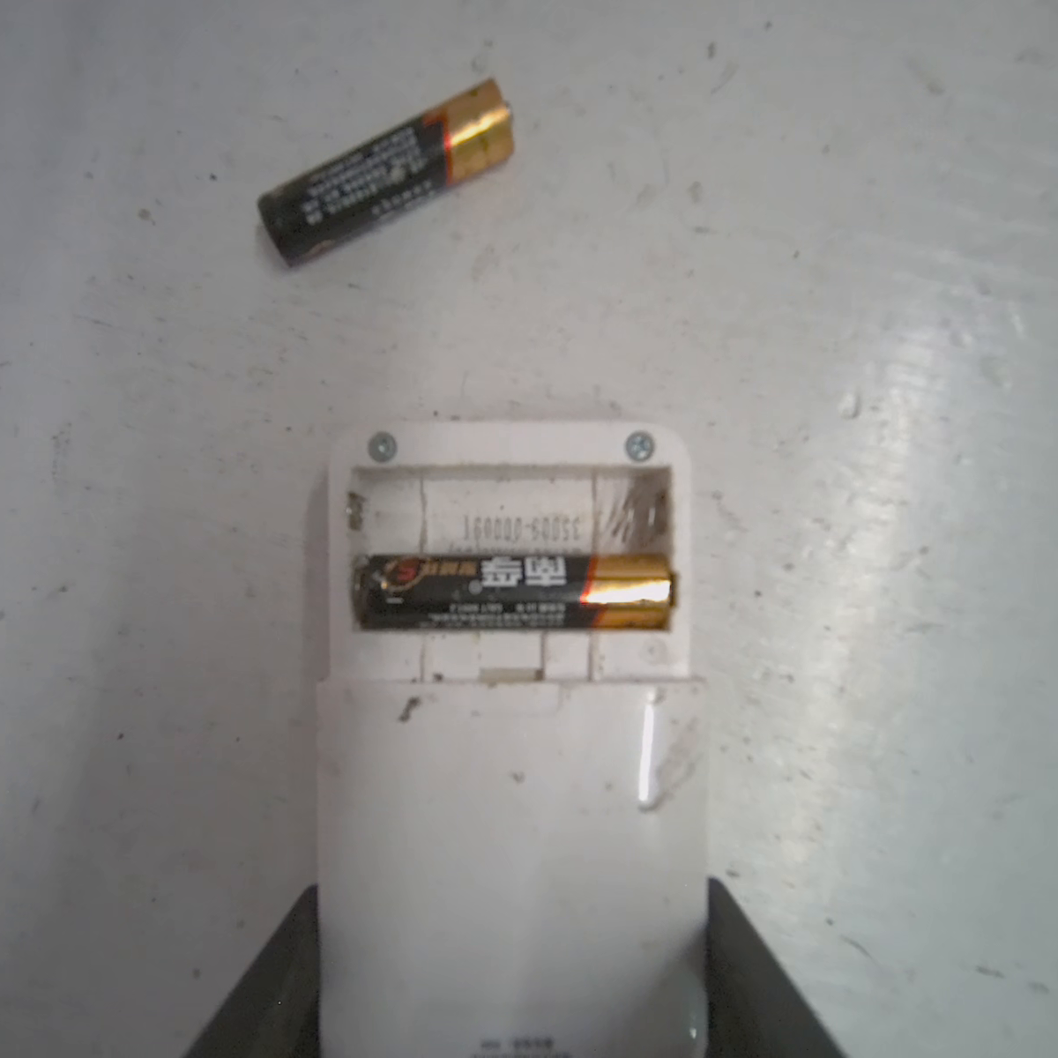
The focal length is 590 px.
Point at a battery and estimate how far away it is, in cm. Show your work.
Position in the image: (425, 156)
Endpoints: (269, 235), (509, 113)
Size in pixels = sqrt((509 - 269)^2 + (235 - 113)^2) = 269 px
True size ≈ 4.3 cm
Depth = focal length * true size / size in pixels = 590 * 4.3 / 269 = 9.4 cm
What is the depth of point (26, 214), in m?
0.11
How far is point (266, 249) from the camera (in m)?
0.10
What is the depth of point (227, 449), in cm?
10.6
